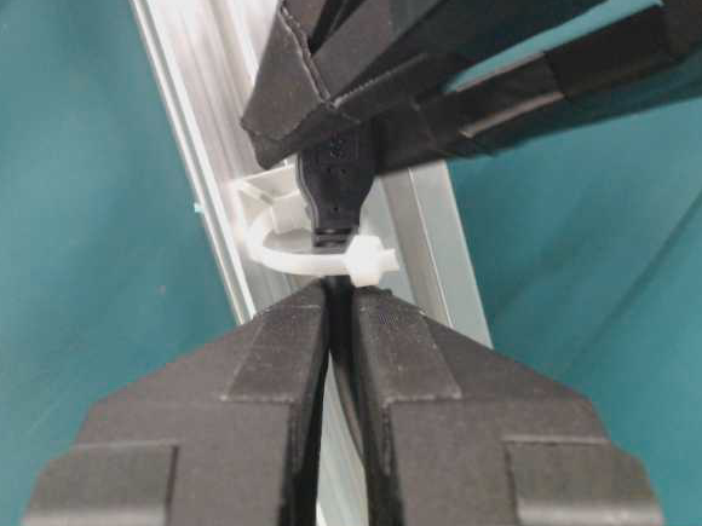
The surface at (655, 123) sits 251 mm from the camera.
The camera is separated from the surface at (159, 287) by 203 mm.
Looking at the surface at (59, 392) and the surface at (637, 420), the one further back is the surface at (637, 420).
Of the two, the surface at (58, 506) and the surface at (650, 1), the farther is the surface at (650, 1).
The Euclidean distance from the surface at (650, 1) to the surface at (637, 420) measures 134 mm.
